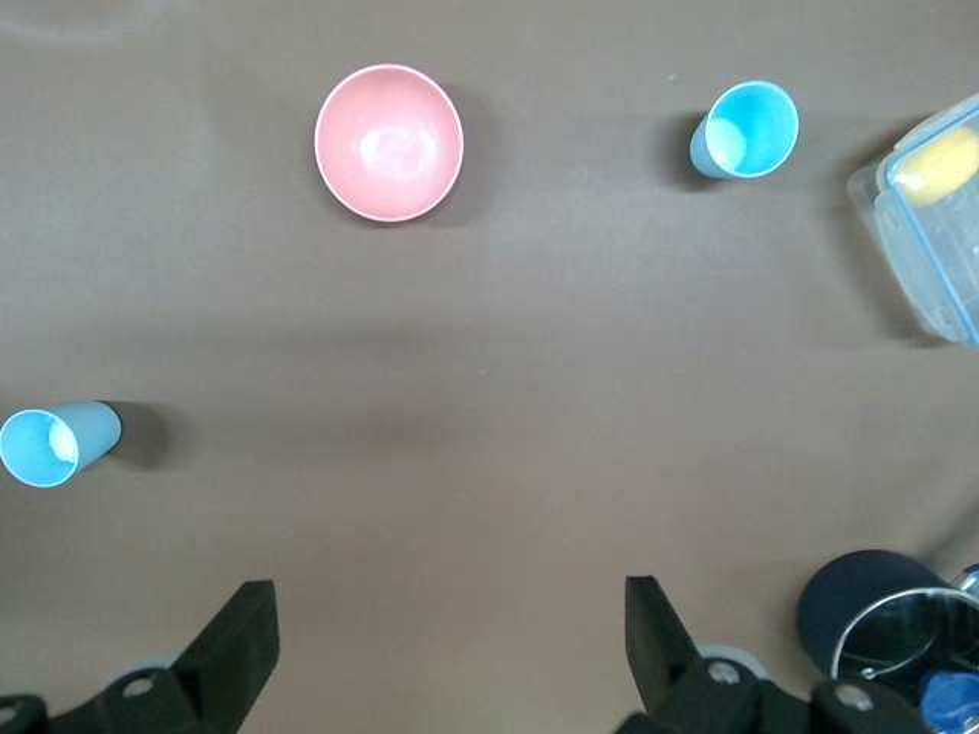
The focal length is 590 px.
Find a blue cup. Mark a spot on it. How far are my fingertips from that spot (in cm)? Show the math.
Where the fingertips would meet: pixel (454, 584), depth ≈ 16.4 cm
Blue cup: pixel (49, 442), depth ≈ 59.5 cm
Ahead = object depth − fingertip depth = 59.5 − 16.4 = 43.1 cm
Right of the fingertips ≈ -44.0 cm
Down from the fingertips ≈ 1.5 cm
Total distance = √(ahead² + right² + down²) = √(43.1² + (-44.0)² + 1.5²) = 61.6 cm
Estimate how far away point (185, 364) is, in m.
0.628
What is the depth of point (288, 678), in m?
0.696
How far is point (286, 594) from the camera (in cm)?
67.5
